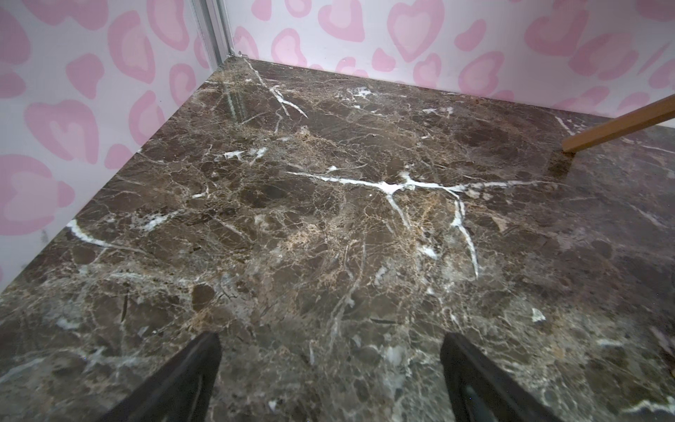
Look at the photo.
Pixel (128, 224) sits 0.193 metres from the camera.
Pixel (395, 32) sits 0.333 metres from the camera.
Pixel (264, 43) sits 0.374 metres from the camera.
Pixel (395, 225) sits 0.206 metres from the camera.
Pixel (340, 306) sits 0.165 metres from the camera.
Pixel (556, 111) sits 0.323 metres from the camera.
